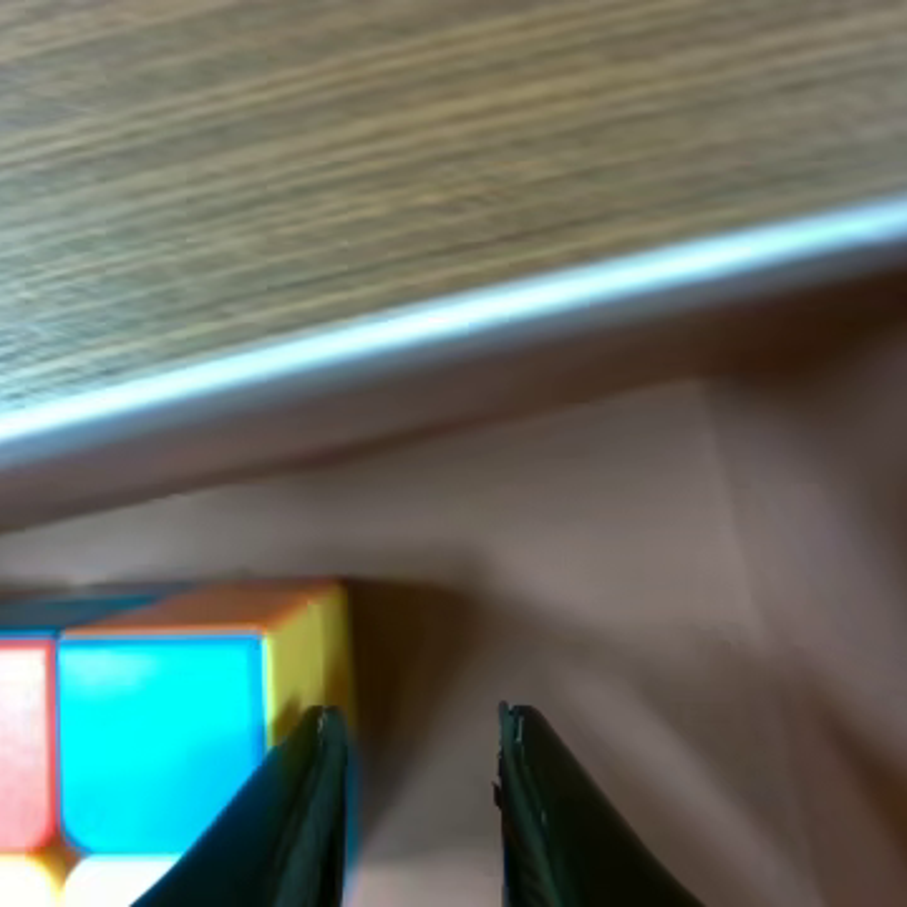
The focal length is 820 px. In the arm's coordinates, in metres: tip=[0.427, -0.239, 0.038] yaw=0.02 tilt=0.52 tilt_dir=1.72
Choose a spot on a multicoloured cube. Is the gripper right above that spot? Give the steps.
Multicoloured cube: pixel (71, 721)
Going straight down, the gripper lands at: (443, 668)
Error right in the picture ≈ -0.040 m
Error up in the picture ≈ 0.003 m
Picture right, in the arm's axes = (cos(yaw), sin(yaw)) = (cos(0.02), sin(0.02)) = (1.000, 0.020)
Picture up, in the arm's axes = (-sin(yaw), cos(yaw)) = (-0.020, 1.000)
Move = error right · picture right + error up · picture up = -0.040 · (1.000, 0.020) + 0.003 · (-0.020, 1.000) = (-0.040, 0.002) m
New position = tip + move = (0.427, -0.239) + (-0.040, 0.002) = (0.387, -0.237) m
Length of the move = √((-0.040)² + 0.002²) = 0.040 m
Lined up (within 0.02 m)? 0.040 ≥ 0.02, so no
